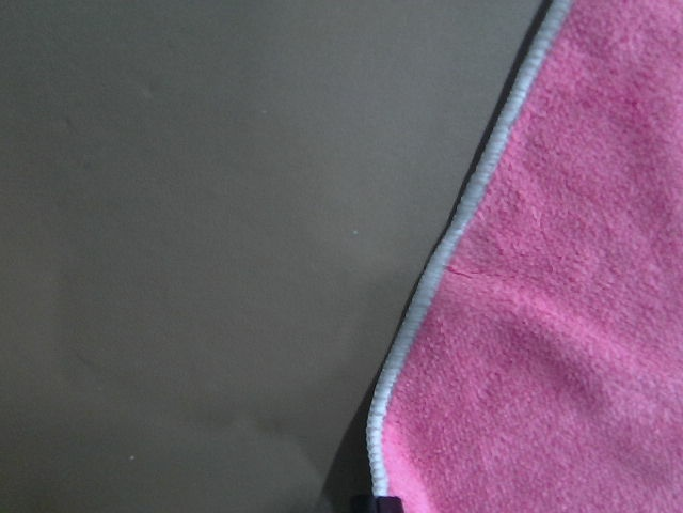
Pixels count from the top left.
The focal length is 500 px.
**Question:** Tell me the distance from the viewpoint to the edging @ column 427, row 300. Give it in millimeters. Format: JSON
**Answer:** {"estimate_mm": 179}

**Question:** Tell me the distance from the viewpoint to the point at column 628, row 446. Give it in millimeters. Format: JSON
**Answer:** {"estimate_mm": 183}

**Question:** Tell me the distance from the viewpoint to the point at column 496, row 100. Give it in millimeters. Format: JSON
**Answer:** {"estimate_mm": 179}

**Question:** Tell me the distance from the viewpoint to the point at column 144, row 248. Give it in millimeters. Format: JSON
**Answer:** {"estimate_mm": 177}

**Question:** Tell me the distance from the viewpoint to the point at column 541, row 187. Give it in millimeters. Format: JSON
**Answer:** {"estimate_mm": 179}

